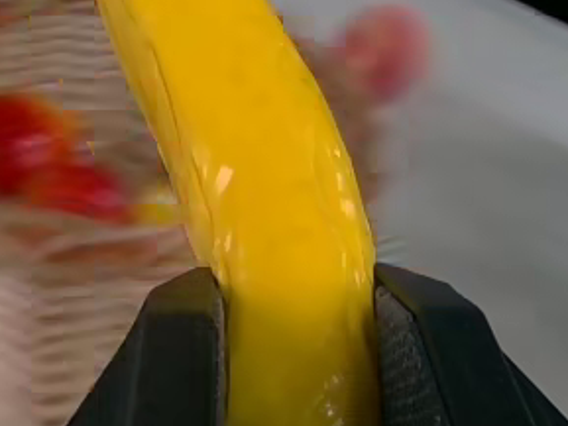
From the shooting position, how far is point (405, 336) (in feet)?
0.26

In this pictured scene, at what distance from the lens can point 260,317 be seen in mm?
88

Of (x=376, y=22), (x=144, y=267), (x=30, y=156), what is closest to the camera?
(x=144, y=267)

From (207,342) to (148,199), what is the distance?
0.23m

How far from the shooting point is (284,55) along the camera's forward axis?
0.11 metres

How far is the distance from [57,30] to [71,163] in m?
0.08

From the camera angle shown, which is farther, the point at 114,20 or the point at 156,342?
the point at 114,20

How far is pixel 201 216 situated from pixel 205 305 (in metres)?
0.02

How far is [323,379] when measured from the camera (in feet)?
0.28

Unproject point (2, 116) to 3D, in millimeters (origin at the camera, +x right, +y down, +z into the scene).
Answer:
(-114, -39, 308)

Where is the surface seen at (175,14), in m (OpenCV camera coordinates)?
(-0.016, -0.030, 0.116)

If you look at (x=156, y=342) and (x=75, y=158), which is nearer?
(x=156, y=342)

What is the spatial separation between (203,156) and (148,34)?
24 millimetres

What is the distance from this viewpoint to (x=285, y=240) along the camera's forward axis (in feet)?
0.31

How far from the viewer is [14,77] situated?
0.35m

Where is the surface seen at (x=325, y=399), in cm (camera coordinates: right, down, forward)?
(0.4, 2.0, 8.4)

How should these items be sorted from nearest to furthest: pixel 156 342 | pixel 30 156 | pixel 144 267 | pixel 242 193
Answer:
pixel 156 342, pixel 242 193, pixel 144 267, pixel 30 156

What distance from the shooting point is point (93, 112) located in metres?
0.36

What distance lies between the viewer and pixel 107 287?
7.91 inches

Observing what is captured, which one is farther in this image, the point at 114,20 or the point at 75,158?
the point at 75,158

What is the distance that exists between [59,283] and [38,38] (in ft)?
0.60

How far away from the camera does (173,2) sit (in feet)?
0.39
